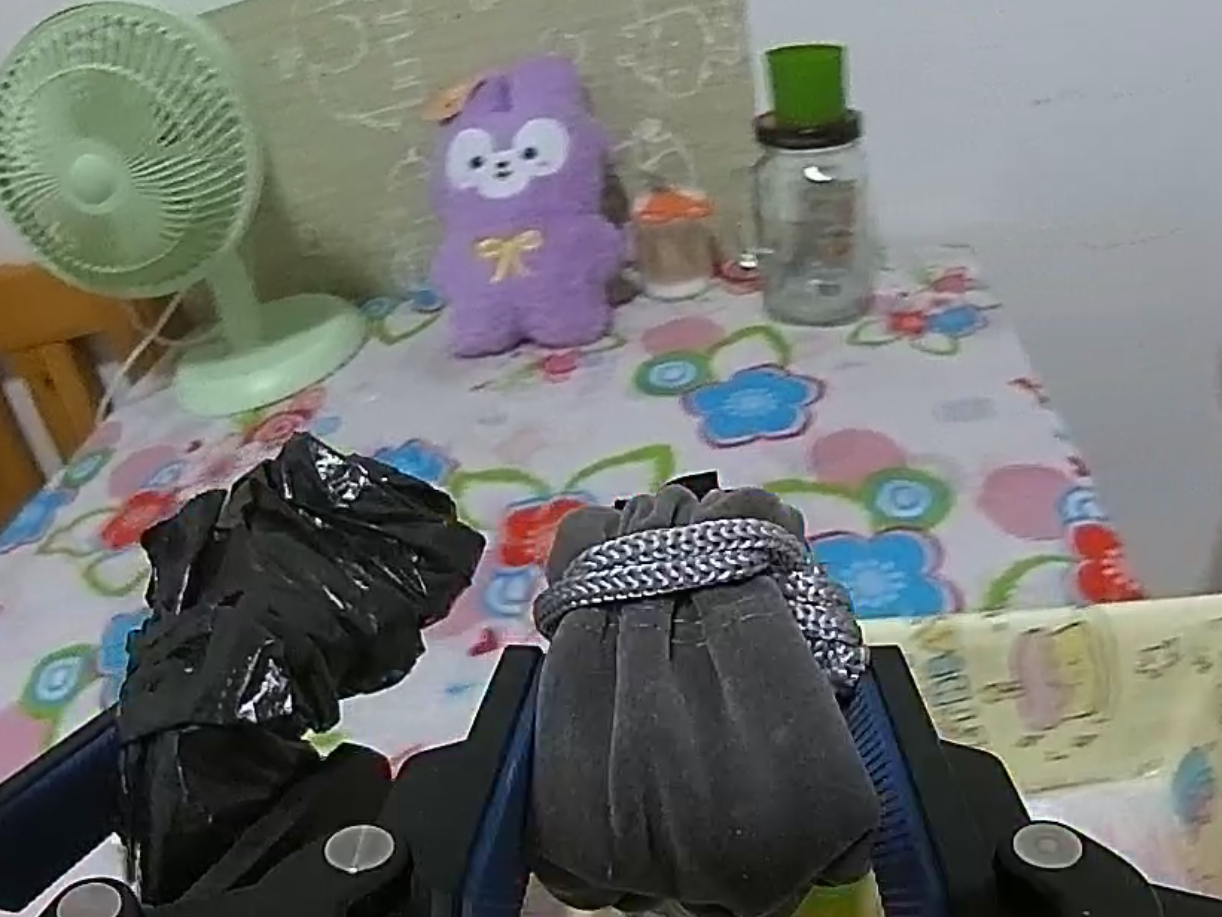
Would the purple plush have a smaller row number than the grey velvet drawstring pouch in an image array where row 0 is the top?

yes

Printing this photo line by line beginning at the top, would the purple plush start printing earlier than the grey velvet drawstring pouch?

yes

